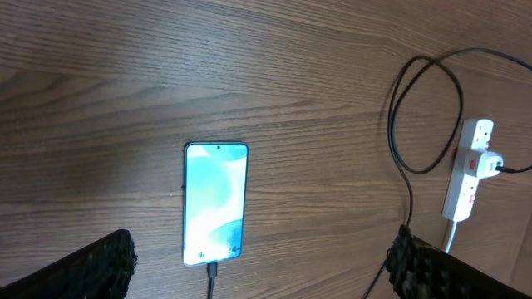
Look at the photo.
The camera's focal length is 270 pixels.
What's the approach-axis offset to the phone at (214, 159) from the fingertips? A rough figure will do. 210 millimetres
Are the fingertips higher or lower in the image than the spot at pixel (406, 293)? higher
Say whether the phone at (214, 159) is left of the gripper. yes
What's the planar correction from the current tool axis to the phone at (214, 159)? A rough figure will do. left 60 millimetres; down 77 millimetres
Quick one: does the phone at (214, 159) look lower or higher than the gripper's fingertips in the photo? higher
